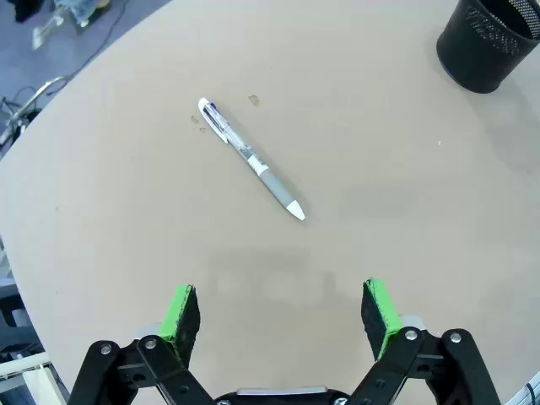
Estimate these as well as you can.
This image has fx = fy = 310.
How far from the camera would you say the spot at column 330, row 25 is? 10.3 inches
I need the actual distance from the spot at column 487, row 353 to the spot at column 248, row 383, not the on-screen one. 8.5 inches
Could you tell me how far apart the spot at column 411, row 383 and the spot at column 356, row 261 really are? 4.8 inches
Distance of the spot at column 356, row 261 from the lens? 9.1 inches
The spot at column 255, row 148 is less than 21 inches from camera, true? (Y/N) Y
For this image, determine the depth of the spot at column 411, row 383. 8.3 inches
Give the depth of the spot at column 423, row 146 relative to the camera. 9.3 inches
